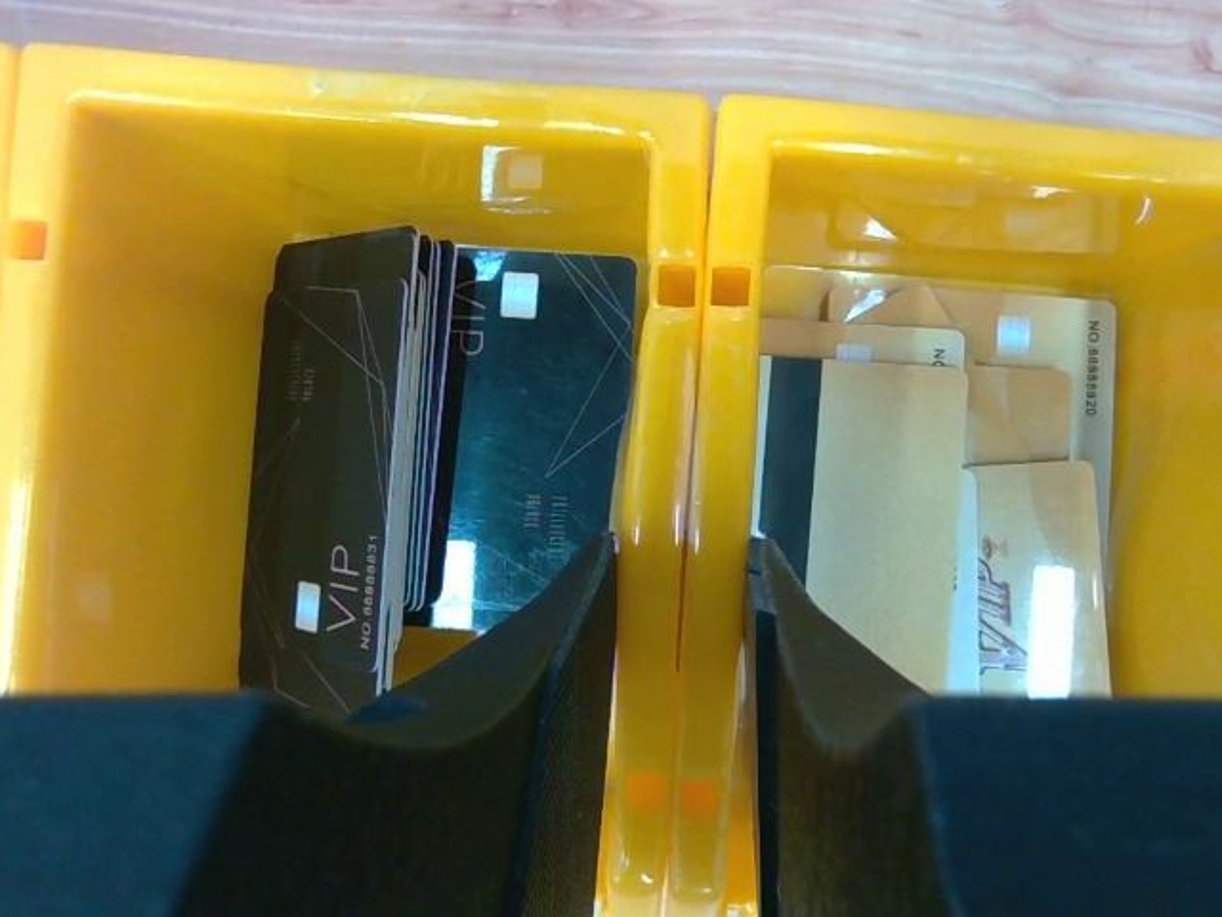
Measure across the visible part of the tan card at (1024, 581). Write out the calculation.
Actual size: about 3.0 cm
Edges: (978, 585), (1100, 576)
Apparent size = sqrt((1100 - 978)^2 + (585 - 576)^2) = 122 px
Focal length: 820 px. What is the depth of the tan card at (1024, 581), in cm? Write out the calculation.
Depth = focal length * actual size / apparent size = 820 * 3.0 / 122 = 20.2 cm
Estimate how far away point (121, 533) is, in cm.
15.7
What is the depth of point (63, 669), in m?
0.146
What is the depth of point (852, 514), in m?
0.199
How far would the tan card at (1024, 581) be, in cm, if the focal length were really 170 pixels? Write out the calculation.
Depth = focal length * actual size / apparent size = 170 * 3.0 / 122 = 4.2 cm
